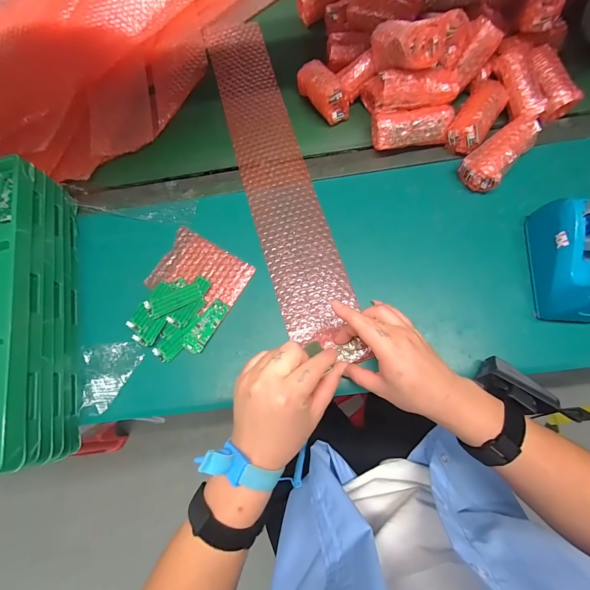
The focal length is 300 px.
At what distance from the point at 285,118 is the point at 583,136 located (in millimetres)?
416

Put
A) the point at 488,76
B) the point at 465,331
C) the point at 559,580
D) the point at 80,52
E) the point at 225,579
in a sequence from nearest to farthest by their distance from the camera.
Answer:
the point at 559,580 → the point at 225,579 → the point at 465,331 → the point at 488,76 → the point at 80,52

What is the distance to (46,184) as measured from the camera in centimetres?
41.0

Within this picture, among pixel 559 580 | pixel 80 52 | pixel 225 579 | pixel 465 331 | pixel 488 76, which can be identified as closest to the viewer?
pixel 559 580

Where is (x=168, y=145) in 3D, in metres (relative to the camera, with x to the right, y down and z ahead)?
(-0.200, -0.237, 0.482)

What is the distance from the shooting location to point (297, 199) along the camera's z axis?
436 mm

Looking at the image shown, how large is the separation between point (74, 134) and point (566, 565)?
742 millimetres

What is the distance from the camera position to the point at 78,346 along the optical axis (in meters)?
0.401

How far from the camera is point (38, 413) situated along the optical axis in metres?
0.327

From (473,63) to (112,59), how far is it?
0.547 m

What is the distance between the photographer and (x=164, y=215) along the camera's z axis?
44.7cm

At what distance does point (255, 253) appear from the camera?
0.419 meters

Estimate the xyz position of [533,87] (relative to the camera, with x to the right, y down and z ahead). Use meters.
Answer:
(0.313, -0.272, 0.399)

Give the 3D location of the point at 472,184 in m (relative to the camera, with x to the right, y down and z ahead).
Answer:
(0.237, -0.148, 0.407)

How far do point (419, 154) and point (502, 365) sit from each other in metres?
0.302

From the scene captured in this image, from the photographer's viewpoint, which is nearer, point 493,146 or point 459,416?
point 459,416

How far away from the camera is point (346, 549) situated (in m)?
0.313

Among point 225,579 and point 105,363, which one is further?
point 105,363

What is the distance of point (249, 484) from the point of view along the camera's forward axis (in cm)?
26.7

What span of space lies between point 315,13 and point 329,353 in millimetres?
564

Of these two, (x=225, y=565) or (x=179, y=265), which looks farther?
(x=179, y=265)

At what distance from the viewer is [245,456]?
27.0 cm

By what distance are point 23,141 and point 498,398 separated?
0.704m
